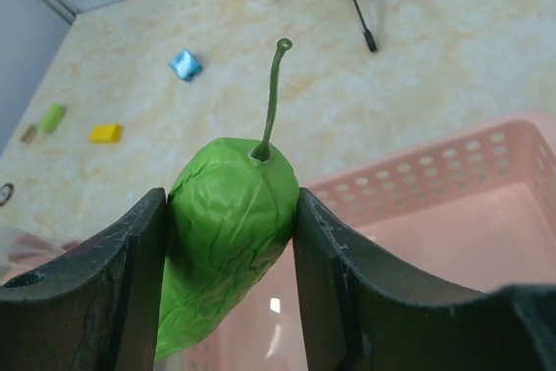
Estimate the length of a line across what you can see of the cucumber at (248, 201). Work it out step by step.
Actual span ≈ 4.0 cm
Opposite edges: (168, 195), (296, 205)
Span in pixels = sqrt((296 - 168)^2 + (205 - 195)^2) = 128 px
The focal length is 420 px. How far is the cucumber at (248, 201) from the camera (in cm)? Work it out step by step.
Distance = focal length * actual span / span in pixels = 420 * 4.0 / 128 = 13.1 cm
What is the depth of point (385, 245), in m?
0.333
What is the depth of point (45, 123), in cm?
68.7
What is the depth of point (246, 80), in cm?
51.5
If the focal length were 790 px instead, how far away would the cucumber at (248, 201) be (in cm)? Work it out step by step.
Distance = focal length * actual span / span in pixels = 790 * 4.0 / 128 = 24.7 cm
